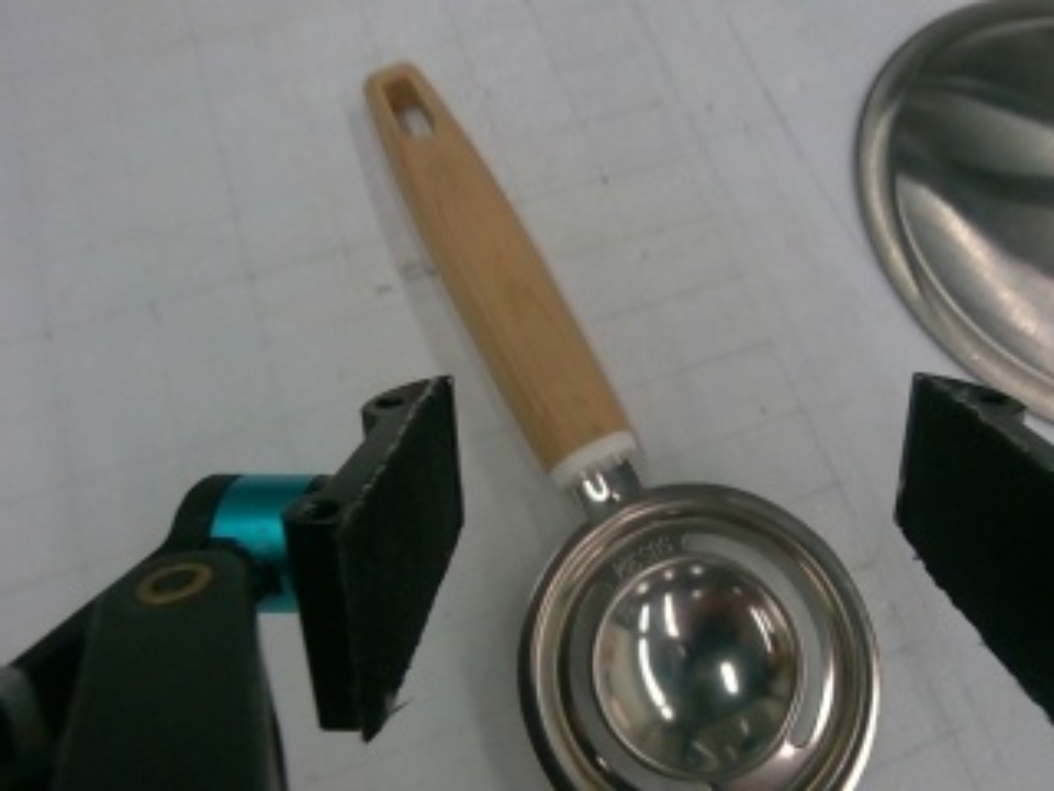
the wooden handle width:
2.2 cm.
the metal bowl seen at (699, 650) depth:
14.5 cm.
the wooden handle seen at (495, 278) to the metal bowl seen at (699, 650) straight line:
9.2 cm.
